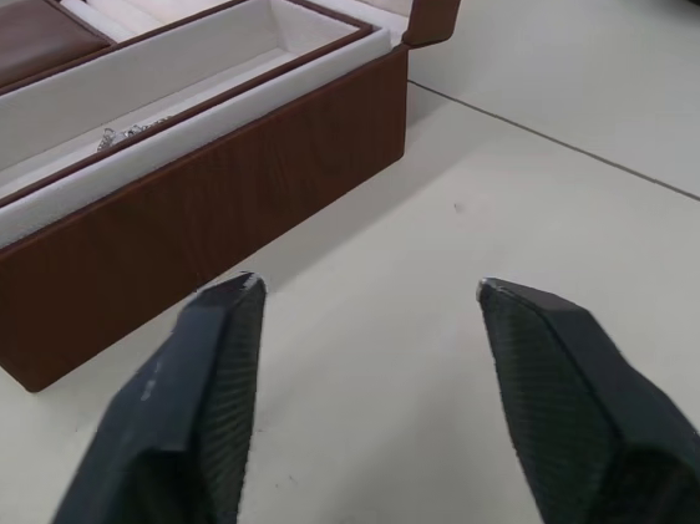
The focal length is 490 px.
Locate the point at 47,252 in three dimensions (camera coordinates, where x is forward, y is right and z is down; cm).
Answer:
(12.6, -8.1, -0.3)

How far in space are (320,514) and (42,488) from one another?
0.253 ft

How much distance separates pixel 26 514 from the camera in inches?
4.94

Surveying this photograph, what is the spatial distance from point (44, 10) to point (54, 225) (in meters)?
0.14

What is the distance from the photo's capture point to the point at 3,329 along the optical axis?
0.13 metres

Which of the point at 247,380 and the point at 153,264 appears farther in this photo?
the point at 153,264

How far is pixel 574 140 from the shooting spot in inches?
8.89

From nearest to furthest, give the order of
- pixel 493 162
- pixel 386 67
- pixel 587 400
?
1. pixel 587 400
2. pixel 386 67
3. pixel 493 162

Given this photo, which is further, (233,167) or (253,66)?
(253,66)

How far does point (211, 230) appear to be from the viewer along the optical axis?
16.2cm

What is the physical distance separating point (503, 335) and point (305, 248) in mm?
103

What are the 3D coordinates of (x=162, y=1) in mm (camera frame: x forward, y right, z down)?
(211, -85, -117)

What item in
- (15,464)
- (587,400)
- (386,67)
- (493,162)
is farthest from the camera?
(493,162)

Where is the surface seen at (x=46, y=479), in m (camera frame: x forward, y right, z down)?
(0.132, -0.084, 0.060)

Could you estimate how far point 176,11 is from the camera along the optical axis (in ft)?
0.67

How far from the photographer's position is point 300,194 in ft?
0.60

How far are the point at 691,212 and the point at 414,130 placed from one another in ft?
0.40

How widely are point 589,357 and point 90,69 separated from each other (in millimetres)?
184

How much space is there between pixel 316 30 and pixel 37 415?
0.556 feet

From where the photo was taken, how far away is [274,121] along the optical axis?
15.6cm

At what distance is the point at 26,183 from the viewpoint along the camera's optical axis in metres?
0.16

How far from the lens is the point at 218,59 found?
199 mm

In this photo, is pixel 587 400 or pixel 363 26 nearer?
pixel 587 400
